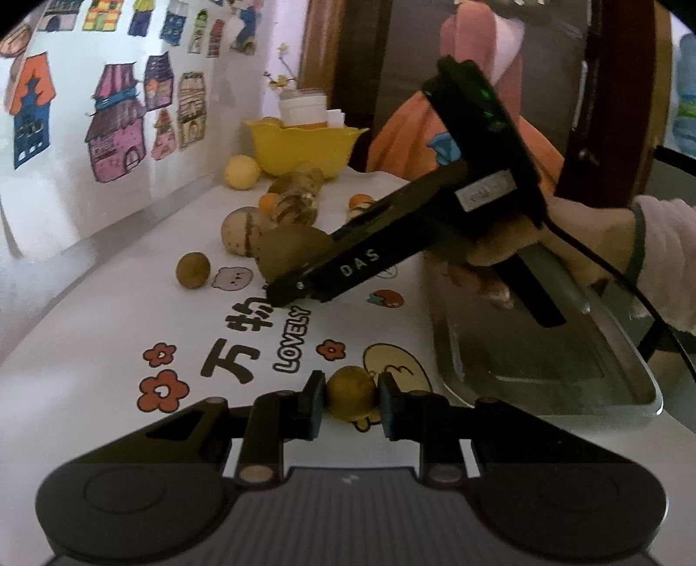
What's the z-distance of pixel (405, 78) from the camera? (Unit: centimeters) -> 70.5 cm
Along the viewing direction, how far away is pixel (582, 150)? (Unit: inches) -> 29.0 in
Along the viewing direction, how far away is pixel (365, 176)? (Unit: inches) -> 24.0 in
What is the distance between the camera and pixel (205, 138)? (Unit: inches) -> 14.7 in
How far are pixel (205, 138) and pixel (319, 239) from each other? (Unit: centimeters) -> 29.2 cm
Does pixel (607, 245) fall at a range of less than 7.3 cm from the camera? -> no
